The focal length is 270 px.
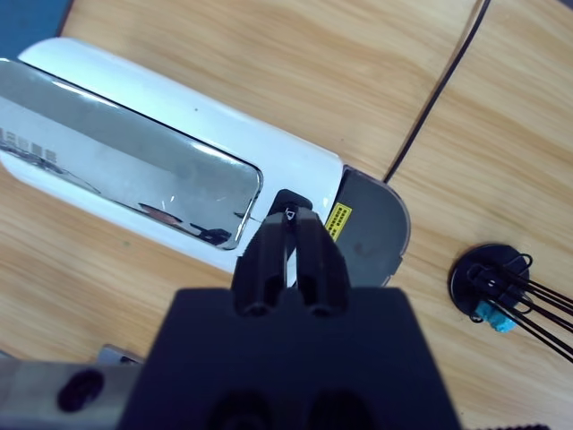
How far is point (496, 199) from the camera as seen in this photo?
1.162ft

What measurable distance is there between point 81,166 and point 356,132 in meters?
0.294

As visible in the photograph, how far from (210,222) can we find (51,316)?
441mm

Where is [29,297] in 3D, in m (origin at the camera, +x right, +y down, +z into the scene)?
(-0.406, 0.109, 0.397)

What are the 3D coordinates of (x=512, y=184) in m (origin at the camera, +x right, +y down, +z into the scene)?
(0.291, -0.056, 0.350)

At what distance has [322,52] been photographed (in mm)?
325

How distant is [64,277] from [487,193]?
61.1cm

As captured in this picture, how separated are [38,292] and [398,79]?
59.3 cm

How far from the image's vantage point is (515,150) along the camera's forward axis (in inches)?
13.43

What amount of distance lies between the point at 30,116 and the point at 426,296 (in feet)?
1.453

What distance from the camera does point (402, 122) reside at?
33.8 centimetres

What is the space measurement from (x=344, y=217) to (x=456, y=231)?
0.252 m

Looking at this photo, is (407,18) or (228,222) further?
(407,18)

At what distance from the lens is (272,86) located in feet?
1.094

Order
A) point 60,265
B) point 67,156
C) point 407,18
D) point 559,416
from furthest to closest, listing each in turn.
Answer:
1. point 559,416
2. point 60,265
3. point 407,18
4. point 67,156

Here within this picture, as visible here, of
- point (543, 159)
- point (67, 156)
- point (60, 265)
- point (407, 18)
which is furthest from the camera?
point (60, 265)

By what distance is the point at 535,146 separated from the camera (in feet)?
1.113

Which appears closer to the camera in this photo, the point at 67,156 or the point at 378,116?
the point at 67,156

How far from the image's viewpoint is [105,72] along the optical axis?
0.469ft

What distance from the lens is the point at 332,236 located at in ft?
0.647

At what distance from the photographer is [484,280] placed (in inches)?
14.15

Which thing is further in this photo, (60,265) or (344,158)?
(60,265)

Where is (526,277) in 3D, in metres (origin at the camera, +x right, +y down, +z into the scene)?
(0.328, 0.070, 0.368)
